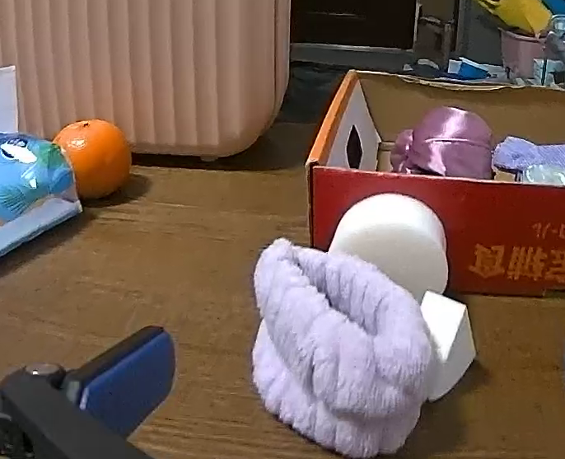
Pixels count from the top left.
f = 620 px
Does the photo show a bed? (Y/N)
N.

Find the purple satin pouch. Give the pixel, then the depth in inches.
(x=446, y=142), 13.8in

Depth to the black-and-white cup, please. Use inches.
No black-and-white cup visible.

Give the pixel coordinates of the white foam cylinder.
(x=393, y=241)

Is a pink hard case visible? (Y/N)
Y.

